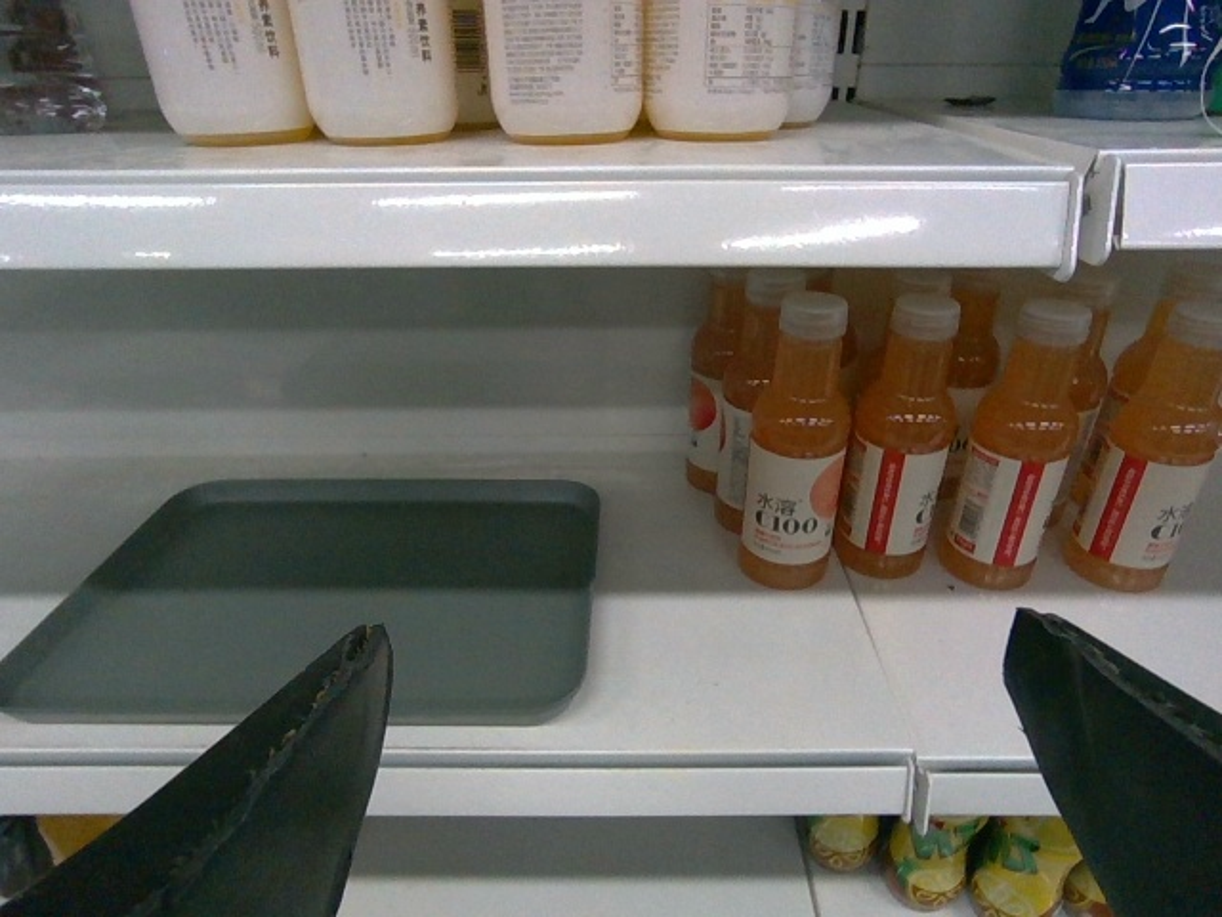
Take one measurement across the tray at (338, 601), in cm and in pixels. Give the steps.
True size ≈ 34.7 cm
Edges: (65, 601), (590, 601)
Size in pixels = 590 - 65 = 525 px
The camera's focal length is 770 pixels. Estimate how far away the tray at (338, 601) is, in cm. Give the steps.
Distance = focal length * true size / size in pixels = 770 * 34.7 / 525 = 50.9 cm
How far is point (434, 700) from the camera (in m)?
0.43
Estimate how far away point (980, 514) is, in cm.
51.1
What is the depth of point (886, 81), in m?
0.58
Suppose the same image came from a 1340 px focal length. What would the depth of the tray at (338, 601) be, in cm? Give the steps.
Distance = focal length * true size / size in pixels = 1340 * 34.7 / 525 = 88.6 cm
